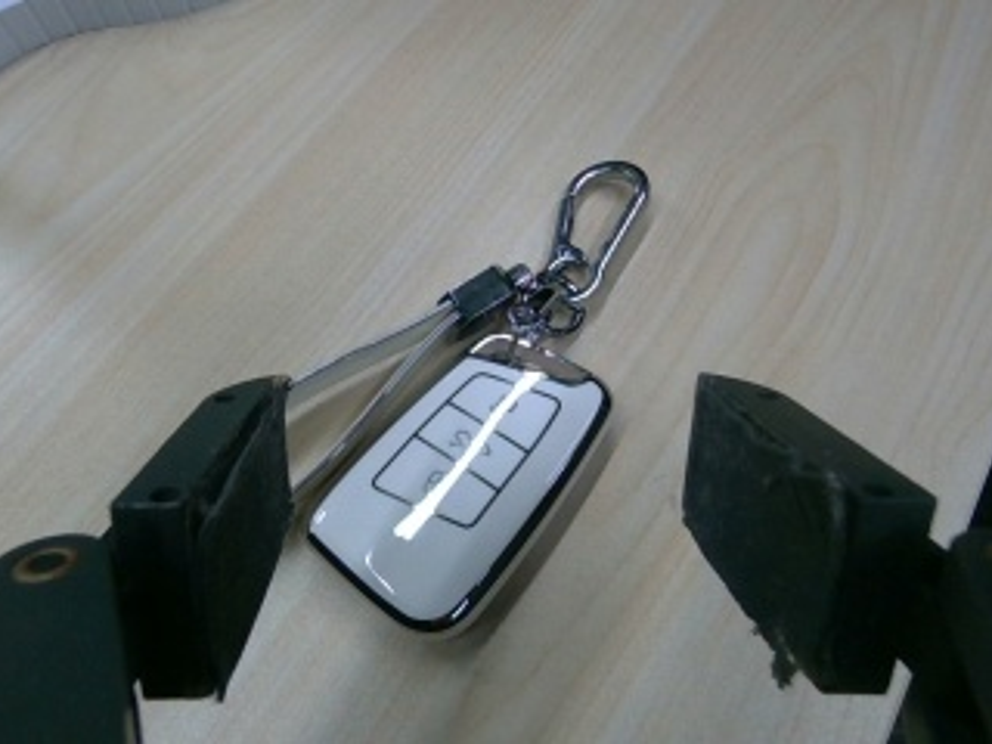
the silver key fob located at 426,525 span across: 37 millimeters
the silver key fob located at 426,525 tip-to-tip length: 64 millimeters
